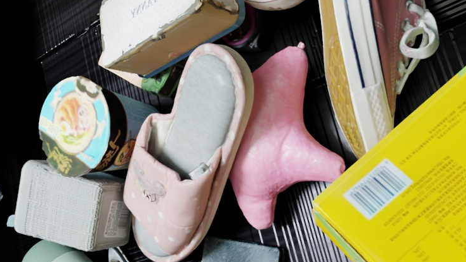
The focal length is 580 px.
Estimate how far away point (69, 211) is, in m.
0.643
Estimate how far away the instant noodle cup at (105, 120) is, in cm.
66.8
